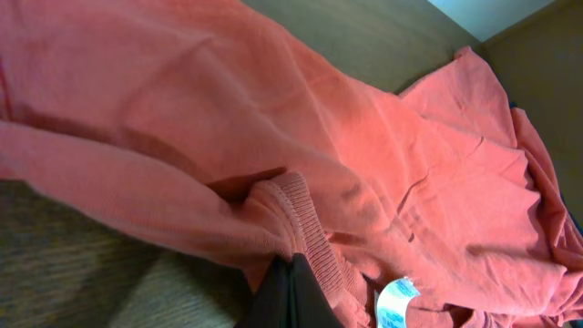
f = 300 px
How far does the camera sit from the spot at (262, 265) (cm)? Round it. -> 10 centimeters
Which sits further from the lens, the spot at (338, 83) or the spot at (415, 46)? -> The spot at (415, 46)
If you measured from the camera, would the spot at (440, 154) or the spot at (308, 82) be closer? -> The spot at (308, 82)
In this picture, how far from the camera is the spot at (233, 133) (cm)? Round it. -> 13 centimeters
Tell me the distance between the camera and the spot at (250, 183). [cm] Round it. -> 13 centimeters
